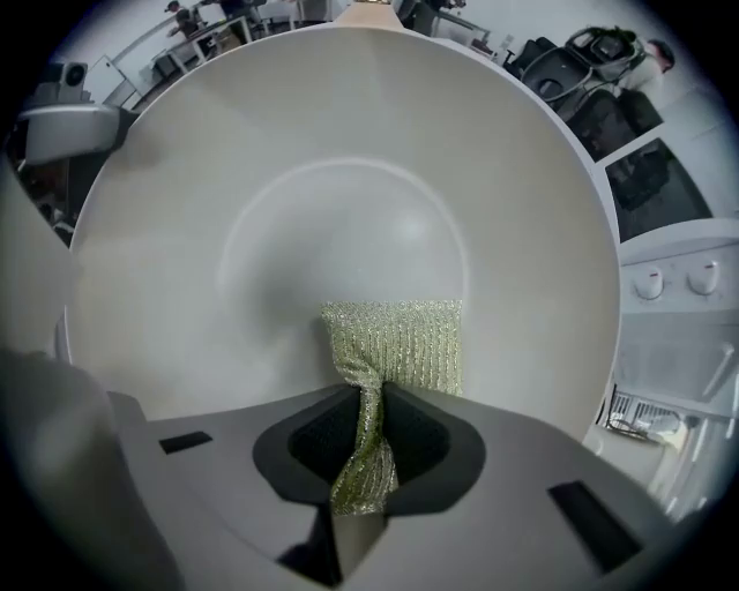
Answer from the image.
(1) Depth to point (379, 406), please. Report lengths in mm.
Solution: approx. 98 millimeters
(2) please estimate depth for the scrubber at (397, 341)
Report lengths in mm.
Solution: approx. 113 millimeters
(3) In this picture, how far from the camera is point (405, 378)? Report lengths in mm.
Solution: approx. 110 millimeters
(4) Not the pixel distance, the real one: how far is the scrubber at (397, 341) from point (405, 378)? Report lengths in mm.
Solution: approx. 26 millimeters
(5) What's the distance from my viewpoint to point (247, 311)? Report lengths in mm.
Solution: approx. 118 millimeters
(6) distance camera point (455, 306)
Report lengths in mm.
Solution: approx. 124 millimeters
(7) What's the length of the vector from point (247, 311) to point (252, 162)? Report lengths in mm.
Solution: approx. 128 millimeters
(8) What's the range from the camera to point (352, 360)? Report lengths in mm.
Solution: approx. 107 millimeters
